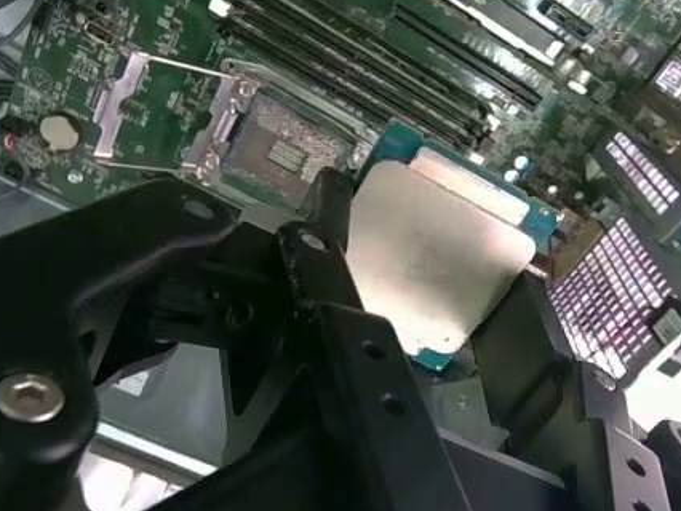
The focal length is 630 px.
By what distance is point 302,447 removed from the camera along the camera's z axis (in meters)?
0.076

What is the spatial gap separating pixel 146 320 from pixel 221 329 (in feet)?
0.040

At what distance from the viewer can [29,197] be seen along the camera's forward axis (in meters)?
0.372

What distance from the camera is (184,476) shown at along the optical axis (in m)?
0.278

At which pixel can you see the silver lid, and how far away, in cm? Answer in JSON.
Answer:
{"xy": [424, 261], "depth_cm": 14.4}

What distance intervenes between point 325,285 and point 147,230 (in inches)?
1.08

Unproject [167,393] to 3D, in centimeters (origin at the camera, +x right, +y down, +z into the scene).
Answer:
(-8.3, 6.7, 30.8)

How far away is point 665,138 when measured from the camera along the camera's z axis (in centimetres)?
27.6

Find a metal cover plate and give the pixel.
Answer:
(120, 106)

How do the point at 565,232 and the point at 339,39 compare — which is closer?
the point at 339,39

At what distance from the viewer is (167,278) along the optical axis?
0.100 meters

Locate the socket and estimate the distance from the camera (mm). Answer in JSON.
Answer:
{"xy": [282, 142], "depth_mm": 355}

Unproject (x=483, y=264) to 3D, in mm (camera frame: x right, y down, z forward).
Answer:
(33, 2, 143)

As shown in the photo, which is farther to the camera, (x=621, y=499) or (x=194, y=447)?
(x=194, y=447)

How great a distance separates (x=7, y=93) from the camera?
366 mm

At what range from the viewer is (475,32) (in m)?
0.322

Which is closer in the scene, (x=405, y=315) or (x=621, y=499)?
(x=621, y=499)

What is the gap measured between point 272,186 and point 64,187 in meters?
0.123

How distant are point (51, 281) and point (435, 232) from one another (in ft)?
0.275

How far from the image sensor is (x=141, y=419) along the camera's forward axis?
0.946 feet
